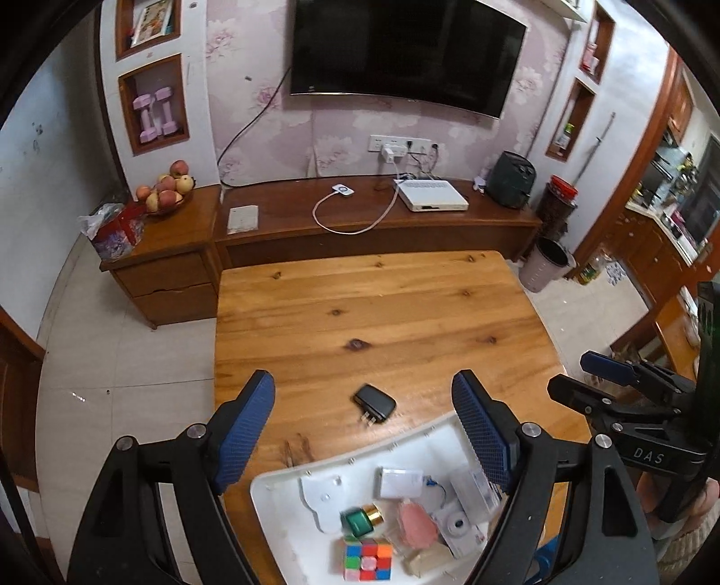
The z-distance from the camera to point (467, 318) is 0.50 meters.
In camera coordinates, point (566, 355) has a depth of 1.26 meters.
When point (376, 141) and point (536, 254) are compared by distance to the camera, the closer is point (376, 141).
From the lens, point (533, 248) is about 1.42 meters away.
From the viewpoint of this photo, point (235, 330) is 0.43 meters away.
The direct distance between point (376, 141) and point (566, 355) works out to 1.55 meters.
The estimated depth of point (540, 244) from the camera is 1.42 meters.
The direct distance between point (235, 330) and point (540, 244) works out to 1.69 meters.
